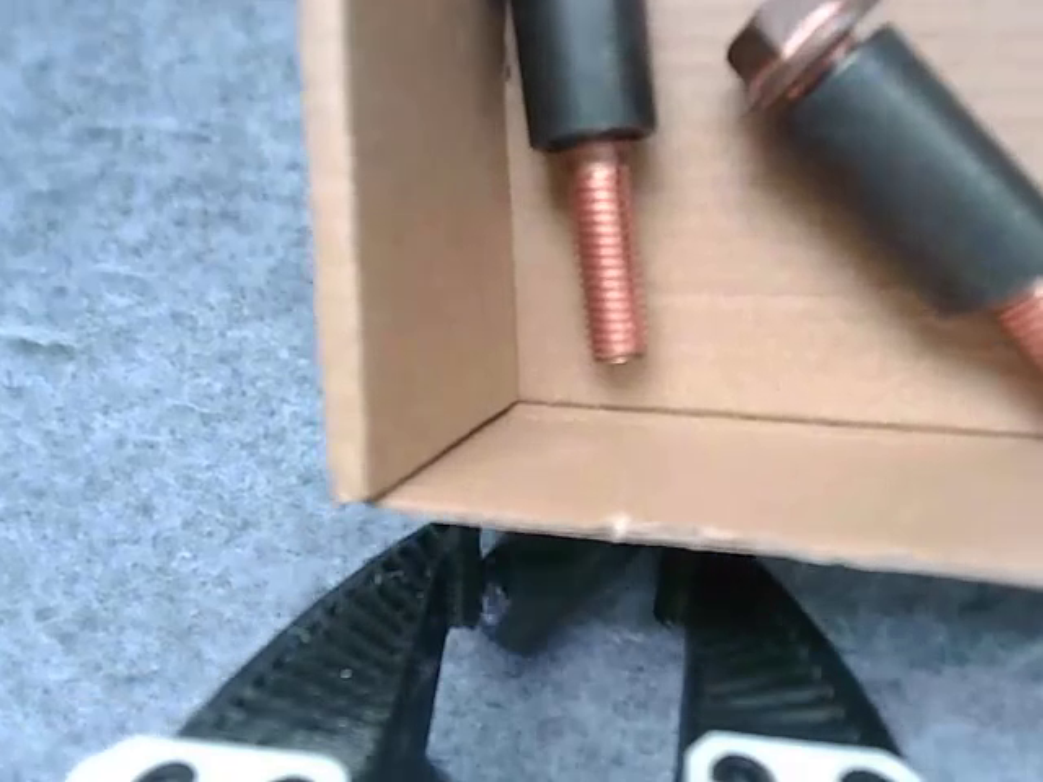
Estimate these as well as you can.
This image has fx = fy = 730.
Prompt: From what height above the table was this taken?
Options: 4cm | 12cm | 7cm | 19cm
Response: 12cm

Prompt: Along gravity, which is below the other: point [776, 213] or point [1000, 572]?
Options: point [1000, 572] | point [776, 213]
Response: point [776, 213]

